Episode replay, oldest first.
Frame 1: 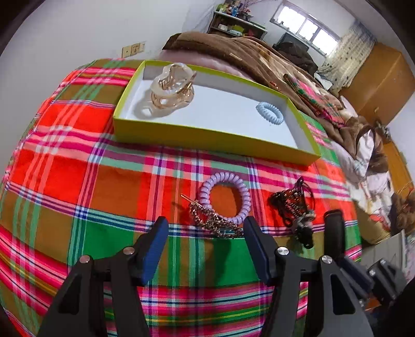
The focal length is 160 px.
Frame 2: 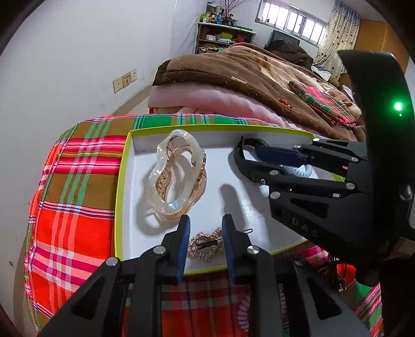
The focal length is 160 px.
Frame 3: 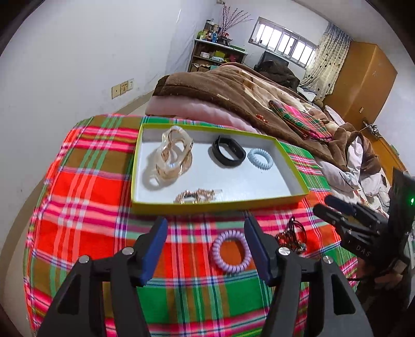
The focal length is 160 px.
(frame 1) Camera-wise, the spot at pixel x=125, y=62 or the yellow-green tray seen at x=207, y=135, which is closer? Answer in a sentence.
Comparing the spot at pixel x=125, y=62 and the yellow-green tray seen at x=207, y=135, the smaller distance from the camera belongs to the yellow-green tray seen at x=207, y=135.

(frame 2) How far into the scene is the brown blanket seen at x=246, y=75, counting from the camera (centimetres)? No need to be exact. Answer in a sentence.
The z-distance from the camera to the brown blanket seen at x=246, y=75 is 38 cm.

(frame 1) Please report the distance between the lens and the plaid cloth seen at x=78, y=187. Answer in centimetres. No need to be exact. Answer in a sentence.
The camera is separated from the plaid cloth seen at x=78, y=187 by 11 cm.

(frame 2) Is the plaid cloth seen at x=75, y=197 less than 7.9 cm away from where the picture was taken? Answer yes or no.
no

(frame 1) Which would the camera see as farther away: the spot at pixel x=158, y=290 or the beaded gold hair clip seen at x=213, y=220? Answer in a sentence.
Seen from the camera, of the spot at pixel x=158, y=290 and the beaded gold hair clip seen at x=213, y=220 the further one is the beaded gold hair clip seen at x=213, y=220.

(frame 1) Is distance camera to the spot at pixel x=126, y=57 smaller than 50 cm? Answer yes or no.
no

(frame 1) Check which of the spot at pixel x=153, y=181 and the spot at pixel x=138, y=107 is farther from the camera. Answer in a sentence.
Between the spot at pixel x=153, y=181 and the spot at pixel x=138, y=107, the one lying at greater depth is the spot at pixel x=138, y=107.

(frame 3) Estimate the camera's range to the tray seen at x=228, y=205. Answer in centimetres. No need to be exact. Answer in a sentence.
By my estimate, the tray seen at x=228, y=205 is 19 cm from the camera.

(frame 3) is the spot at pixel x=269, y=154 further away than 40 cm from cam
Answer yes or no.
no

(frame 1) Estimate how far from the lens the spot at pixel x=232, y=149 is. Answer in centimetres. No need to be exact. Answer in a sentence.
The spot at pixel x=232, y=149 sits 17 cm from the camera.

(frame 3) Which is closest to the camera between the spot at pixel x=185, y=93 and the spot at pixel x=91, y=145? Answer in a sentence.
The nearer to the camera, of the spot at pixel x=185, y=93 and the spot at pixel x=91, y=145, is the spot at pixel x=91, y=145.

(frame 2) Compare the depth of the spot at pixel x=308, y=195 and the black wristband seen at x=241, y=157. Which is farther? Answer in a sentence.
From the camera's viewpoint, the farther of the spot at pixel x=308, y=195 and the black wristband seen at x=241, y=157 is the black wristband seen at x=241, y=157.

